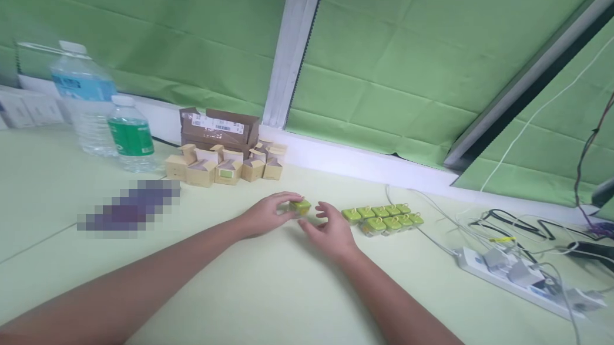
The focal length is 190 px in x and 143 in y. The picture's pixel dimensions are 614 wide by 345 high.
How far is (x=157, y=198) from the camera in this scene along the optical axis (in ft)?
1.514

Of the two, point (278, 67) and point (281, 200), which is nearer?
point (281, 200)

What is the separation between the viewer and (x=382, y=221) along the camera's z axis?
0.451 metres

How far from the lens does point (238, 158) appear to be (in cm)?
53.0

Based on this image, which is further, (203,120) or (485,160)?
(485,160)

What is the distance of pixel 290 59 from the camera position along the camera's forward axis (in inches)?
22.27

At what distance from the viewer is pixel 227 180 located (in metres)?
0.526

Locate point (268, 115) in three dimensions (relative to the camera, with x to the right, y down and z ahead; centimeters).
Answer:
(-13.7, -27.8, 69.3)

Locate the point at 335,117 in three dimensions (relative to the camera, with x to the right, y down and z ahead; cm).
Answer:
(10.6, -27.4, 68.7)

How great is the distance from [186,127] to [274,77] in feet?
1.120

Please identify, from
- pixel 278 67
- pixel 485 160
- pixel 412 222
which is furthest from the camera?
pixel 485 160

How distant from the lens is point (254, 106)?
74.5cm

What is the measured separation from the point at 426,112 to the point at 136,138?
87.7 cm

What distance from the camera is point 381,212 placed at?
499 millimetres

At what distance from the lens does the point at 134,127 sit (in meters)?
0.447

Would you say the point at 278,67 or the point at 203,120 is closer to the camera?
the point at 203,120

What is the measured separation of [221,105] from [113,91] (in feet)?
1.008

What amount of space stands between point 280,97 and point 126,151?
1.521 ft

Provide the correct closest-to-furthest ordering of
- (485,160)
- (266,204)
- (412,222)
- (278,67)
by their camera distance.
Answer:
(266,204) < (412,222) < (278,67) < (485,160)

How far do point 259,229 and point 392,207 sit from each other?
37.6 cm

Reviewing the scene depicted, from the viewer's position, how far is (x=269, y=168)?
57.8 cm

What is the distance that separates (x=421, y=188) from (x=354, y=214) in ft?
1.504

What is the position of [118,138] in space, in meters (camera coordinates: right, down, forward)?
(-0.411, -0.100, 0.450)
